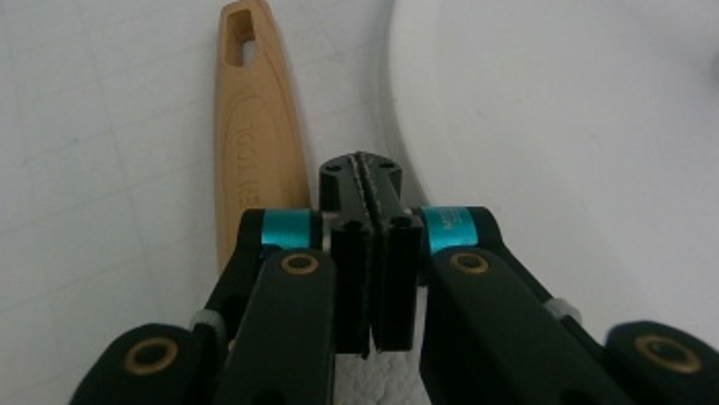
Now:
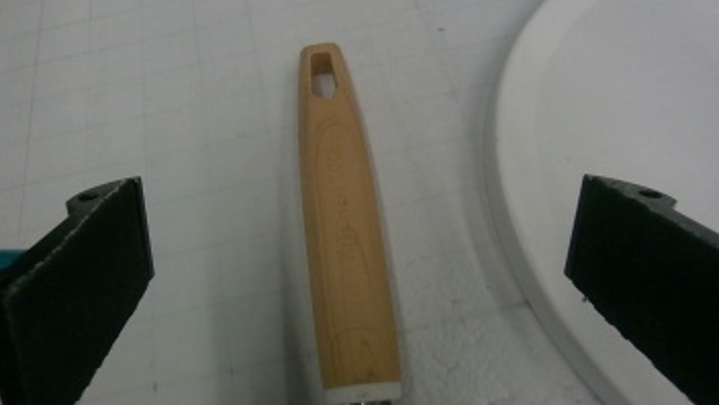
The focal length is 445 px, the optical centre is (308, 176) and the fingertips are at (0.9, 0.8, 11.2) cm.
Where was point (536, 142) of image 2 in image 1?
[438, 97]
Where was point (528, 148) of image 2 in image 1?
[430, 105]
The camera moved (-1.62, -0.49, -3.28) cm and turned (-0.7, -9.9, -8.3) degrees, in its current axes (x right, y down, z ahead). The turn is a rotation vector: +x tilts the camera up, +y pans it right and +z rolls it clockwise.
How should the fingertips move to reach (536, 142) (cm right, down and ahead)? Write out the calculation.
Same point in image 1: (438, 97)
Lens distortion: small
Without the rotation = (438, 97) rotated by (0.7, 9.9, 8.3) degrees = (539, 112)
Disparity in y = 112 − 142 = -30 px
Pixels from centre = 112 − 176 = -64 px
Depth = (focal length × move down − pixels from centre × move ahead) ÷ disparity = (445 × (-0.49) − (-64) × (-3.28)) ÷ (-30) = (-218.05 − 209.92) ÷ (-30) = -427.97 ÷ (-30) = 14.3 cm
Right of the camera = (x − centre x) × depth ÷ focal length = (536 − 308) × 14.3 ÷ 445 = 7.3 cm
Down from the camera = (y − centre y) × depth ÷ focal length = (142 − 176) × 14.3 ÷ 445 = -1.1 cm
Offset = (right, down, depth) − fingertips = (7.3, -1.1, 14.3) − (0.9, 0.8, 11.2) = (6.4, -1.9, 3.1) cm
Between the fingers? no
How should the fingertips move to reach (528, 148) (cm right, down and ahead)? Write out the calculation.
Same point in image 1: (430, 105)
Lens distortion: small
Without the rotation = (430, 105) rotated by (0.7, 9.9, 8.3) degrees = (528, 120)
Disparity in y = 120 − 148 = -28 px
Pixels from centre = 120 − 176 = -56 px
Depth = (focal length × move down − pixels from centre × move ahead) ÷ disparity = (445 × (-0.49) − (-56) × (-3.28)) ÷ (-28) = (-218.05 − 183.68) ÷ (-28) = -401.73 ÷ (-28) = 14.3 cm
Right of the camera = (x − centre x) × depth ÷ focal length = (528 − 308) × 14.3 ÷ 445 = 7.1 cm
Down from the camera = (y − centre y) × depth ÷ focal length = (148 − 176) × 14.3 ÷ 445 = -0.9 cm
Offset = (right, down, depth) − fingertips = (7.1, -0.9, 14.3) − (0.9, 0.8, 11.2) = (6.2, -1.7, 3.1) cm
Between the fingers? no
